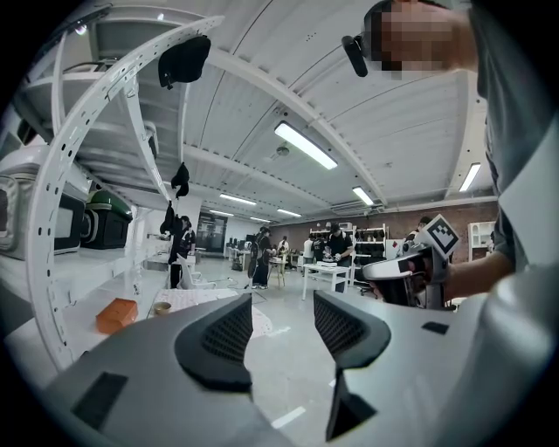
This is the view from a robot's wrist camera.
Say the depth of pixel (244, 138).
2.04 m

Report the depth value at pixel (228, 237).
5.24 m

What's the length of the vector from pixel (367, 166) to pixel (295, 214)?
3.32 m

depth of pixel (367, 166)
2.34 m

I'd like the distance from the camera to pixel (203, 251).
5.01 m

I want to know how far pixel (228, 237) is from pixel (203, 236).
1.03 m

